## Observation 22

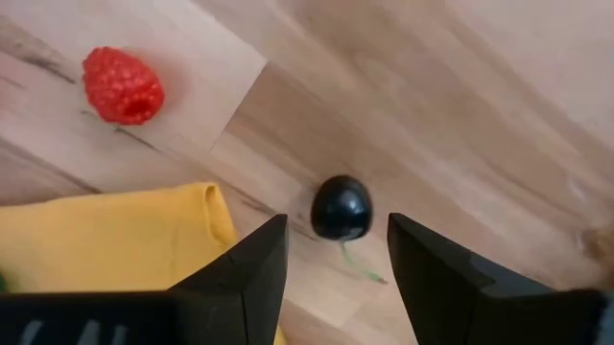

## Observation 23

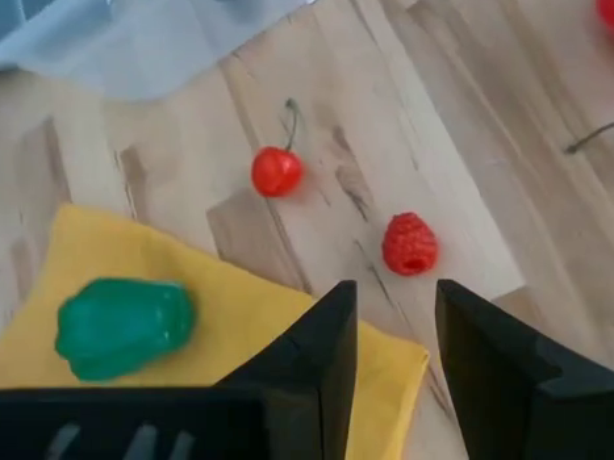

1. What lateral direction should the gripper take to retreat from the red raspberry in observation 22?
right
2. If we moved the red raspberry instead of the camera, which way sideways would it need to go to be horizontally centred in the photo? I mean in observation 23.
left
